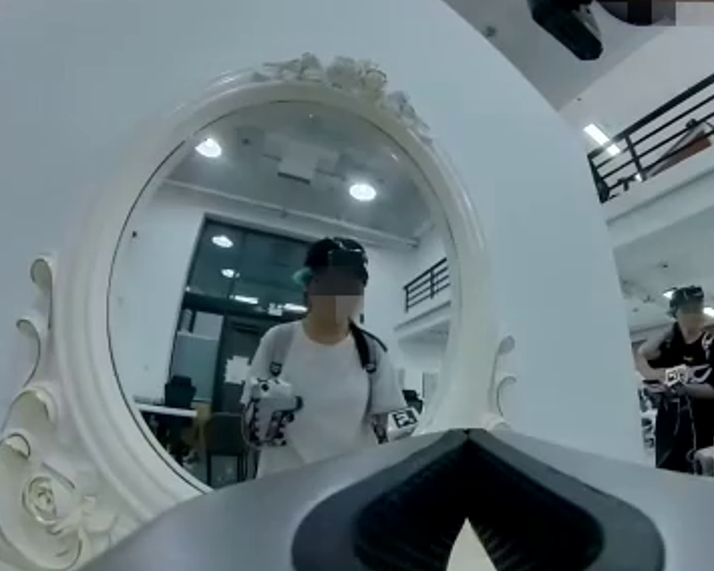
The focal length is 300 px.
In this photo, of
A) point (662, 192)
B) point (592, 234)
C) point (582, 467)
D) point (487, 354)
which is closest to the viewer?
point (582, 467)

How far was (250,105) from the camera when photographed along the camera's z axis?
1.392 ft

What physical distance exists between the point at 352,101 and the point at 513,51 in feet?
13.00

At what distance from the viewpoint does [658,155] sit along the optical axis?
1784mm

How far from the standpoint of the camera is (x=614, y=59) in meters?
2.24

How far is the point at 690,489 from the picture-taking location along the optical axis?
34 millimetres

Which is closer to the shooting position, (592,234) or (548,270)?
(548,270)

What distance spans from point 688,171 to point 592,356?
2424 mm

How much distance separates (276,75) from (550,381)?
664 millimetres

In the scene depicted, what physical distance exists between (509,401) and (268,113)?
1.872 ft

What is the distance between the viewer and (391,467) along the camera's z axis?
0.08 meters

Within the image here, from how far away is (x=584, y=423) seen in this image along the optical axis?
1.433 ft

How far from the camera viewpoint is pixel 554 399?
16.73 inches

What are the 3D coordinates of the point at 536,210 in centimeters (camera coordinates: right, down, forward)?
(38.4, -17.1, 57.2)

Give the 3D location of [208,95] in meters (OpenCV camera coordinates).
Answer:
(-0.218, -0.250, 0.384)

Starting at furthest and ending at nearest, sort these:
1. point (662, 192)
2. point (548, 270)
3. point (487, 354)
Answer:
1. point (662, 192)
2. point (548, 270)
3. point (487, 354)

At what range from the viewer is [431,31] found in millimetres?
670

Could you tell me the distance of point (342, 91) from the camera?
0.46m

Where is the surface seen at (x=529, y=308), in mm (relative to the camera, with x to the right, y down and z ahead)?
(296, 43, 466)

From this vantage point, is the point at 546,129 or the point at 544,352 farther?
the point at 546,129

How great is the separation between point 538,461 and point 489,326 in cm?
36.9

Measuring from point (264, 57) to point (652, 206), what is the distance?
2852 millimetres

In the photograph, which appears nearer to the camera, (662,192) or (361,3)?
(361,3)
